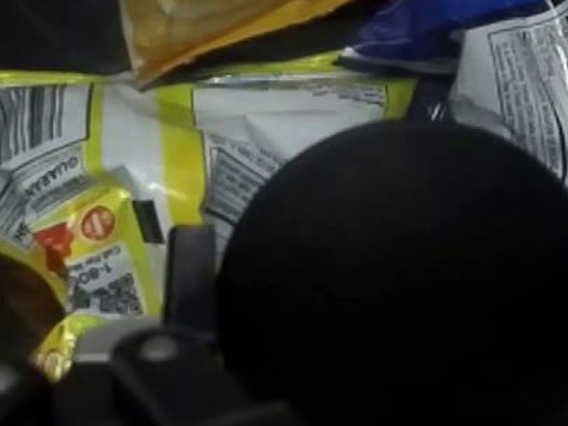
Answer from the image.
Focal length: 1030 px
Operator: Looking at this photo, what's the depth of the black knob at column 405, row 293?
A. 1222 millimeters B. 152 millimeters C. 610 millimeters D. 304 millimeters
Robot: B.
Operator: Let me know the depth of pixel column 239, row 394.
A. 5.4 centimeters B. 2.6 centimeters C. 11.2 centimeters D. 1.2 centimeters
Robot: C.
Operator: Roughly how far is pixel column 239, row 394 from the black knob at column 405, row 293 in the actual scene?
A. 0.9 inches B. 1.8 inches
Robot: B.
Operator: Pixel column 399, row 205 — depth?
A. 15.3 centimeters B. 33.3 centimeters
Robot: A.
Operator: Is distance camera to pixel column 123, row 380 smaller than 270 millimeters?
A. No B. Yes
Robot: B.
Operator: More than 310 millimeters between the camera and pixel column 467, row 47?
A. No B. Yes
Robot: A.
